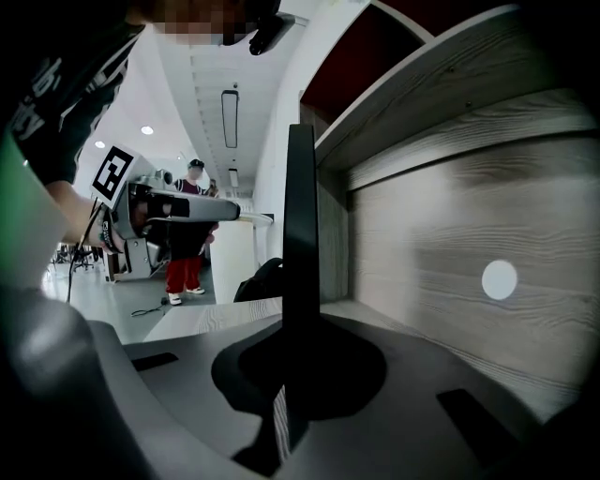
Q1. Which is further off, pixel column 262, row 197 or pixel column 282, row 125?
A1. pixel column 262, row 197

Q2. Which is further off, pixel column 357, row 179 or pixel column 266, row 243?
A2. pixel column 266, row 243

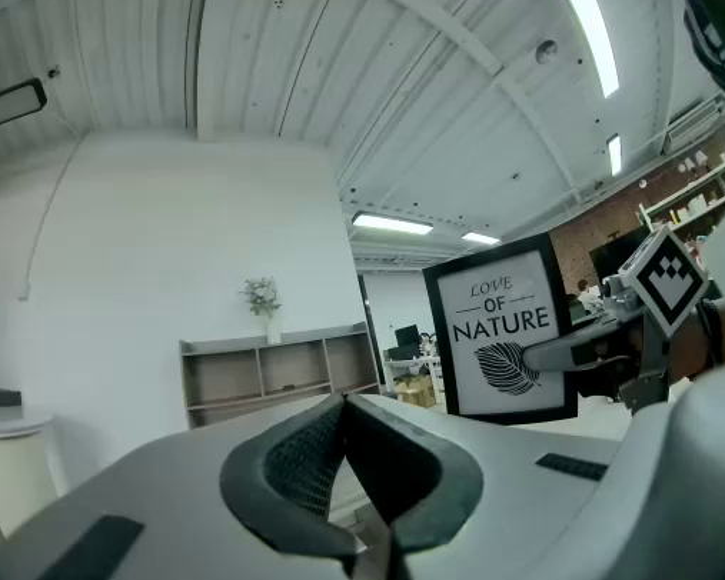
Q3. Which is further off, pixel column 448, row 227 or pixel column 288, row 362?
A3. pixel column 448, row 227

Q4. Which is further off, pixel column 499, row 203 or pixel column 301, row 379?
A4. pixel column 499, row 203

